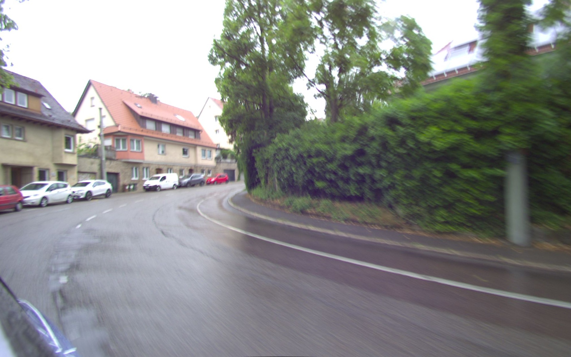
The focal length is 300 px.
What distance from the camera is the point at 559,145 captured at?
6837 millimetres

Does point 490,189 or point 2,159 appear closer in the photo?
point 490,189

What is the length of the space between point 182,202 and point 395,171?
14.9 meters

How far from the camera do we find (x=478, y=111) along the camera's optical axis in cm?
706

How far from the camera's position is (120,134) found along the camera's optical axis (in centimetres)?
3228

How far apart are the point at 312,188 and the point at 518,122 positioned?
753 centimetres

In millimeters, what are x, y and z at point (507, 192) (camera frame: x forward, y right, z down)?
(6974, 5332, 348)

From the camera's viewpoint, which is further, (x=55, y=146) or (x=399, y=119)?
(x=55, y=146)

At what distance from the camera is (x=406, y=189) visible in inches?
339

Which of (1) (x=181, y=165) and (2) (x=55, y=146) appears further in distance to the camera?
(1) (x=181, y=165)

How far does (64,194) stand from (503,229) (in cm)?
2356

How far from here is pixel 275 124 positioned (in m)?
16.3

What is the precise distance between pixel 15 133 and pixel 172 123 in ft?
65.1

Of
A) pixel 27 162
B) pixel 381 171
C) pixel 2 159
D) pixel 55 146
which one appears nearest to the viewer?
pixel 381 171

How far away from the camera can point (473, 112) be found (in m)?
7.18

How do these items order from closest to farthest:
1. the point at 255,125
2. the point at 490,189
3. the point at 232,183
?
the point at 490,189 < the point at 255,125 < the point at 232,183

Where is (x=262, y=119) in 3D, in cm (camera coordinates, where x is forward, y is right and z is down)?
(1669, -104, -319)

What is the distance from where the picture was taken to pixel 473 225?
7.53 metres

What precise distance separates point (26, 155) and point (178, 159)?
19578 millimetres

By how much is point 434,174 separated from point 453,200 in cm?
80

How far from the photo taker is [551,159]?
6.83m

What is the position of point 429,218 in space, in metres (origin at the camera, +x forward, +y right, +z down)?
(8.11, 4.05, 1.10)

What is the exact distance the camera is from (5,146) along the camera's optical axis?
20457 millimetres
